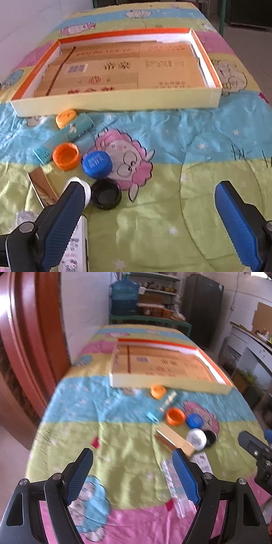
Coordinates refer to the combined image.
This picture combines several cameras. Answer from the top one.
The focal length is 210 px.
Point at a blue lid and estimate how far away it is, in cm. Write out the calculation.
Location: (97, 164)
Edge pixels: (82, 167), (112, 162)
Apparent span = √((112 − 82)² + (167 − 162)²) = 30 px
Actual span ≈ 3.1 cm
Distance from the camera = focal length × actual span ÷ apparent span = 210 × 3.1 ÷ 30 = 21.7 cm
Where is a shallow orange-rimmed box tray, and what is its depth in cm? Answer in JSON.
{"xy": [116, 101], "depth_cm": 26.4}
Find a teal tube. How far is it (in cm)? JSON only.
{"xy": [76, 130], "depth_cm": 24.4}
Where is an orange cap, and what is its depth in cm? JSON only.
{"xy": [66, 117], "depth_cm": 25.7}
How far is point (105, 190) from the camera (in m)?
0.187
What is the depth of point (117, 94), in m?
0.255
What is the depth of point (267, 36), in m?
1.861
